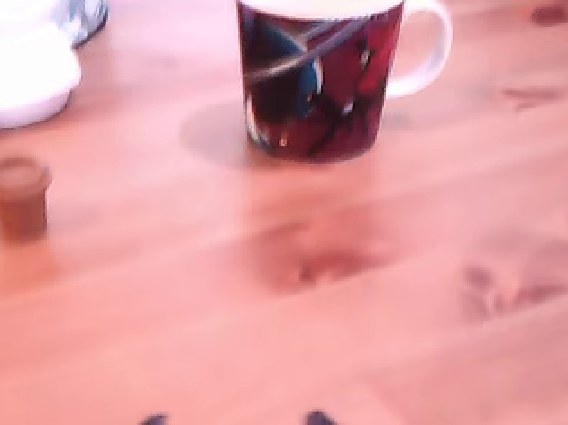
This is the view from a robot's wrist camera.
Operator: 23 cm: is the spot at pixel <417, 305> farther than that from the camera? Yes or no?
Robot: yes
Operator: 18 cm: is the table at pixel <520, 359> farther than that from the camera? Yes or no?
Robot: yes
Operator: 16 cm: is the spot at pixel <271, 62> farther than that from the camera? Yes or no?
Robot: yes
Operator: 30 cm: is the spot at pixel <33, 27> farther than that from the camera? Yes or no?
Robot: yes
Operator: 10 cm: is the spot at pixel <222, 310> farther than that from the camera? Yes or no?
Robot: yes
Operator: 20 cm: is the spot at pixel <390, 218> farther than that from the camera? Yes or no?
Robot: yes
